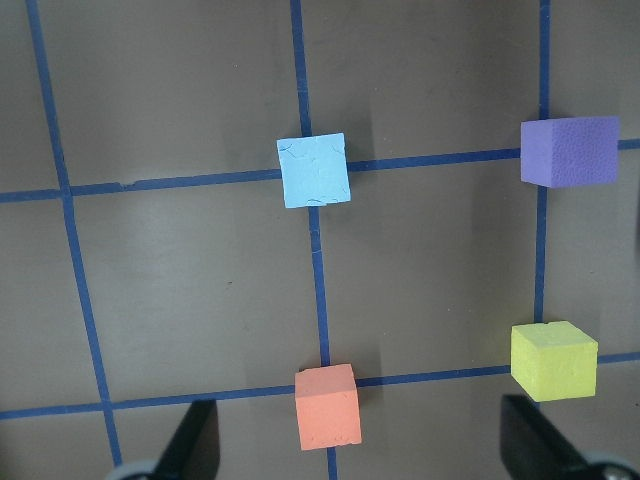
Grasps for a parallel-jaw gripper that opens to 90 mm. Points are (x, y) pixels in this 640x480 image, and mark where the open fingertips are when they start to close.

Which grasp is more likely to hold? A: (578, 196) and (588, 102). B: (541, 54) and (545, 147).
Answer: A

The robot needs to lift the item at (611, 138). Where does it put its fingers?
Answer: [[564, 194], [567, 105]]

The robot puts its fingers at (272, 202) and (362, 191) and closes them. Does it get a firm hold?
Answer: Yes

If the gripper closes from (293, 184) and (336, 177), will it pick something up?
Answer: No

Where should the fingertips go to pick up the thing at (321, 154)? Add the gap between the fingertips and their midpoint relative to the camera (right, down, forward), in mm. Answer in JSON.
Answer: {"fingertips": [[272, 174], [354, 163]], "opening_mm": 78, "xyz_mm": [-8, -66, 437]}

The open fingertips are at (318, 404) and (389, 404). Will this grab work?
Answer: No

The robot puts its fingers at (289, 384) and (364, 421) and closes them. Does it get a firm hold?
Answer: Yes

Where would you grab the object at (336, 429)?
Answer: [[288, 408], [366, 399]]

